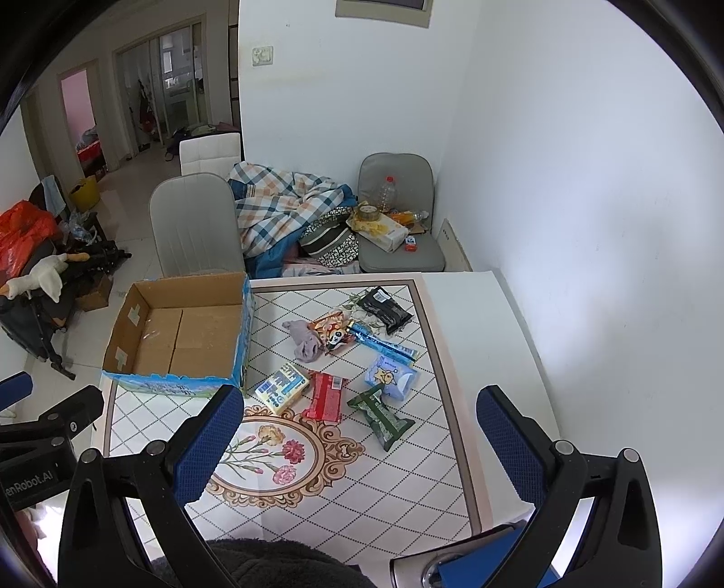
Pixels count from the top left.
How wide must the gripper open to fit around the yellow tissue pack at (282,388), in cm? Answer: 6.4 centimeters or so.
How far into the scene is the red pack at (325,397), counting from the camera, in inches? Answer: It's roughly 19.5 inches from the lens.
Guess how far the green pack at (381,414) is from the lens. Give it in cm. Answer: The camera is 46.7 centimeters from the green pack at (381,414).
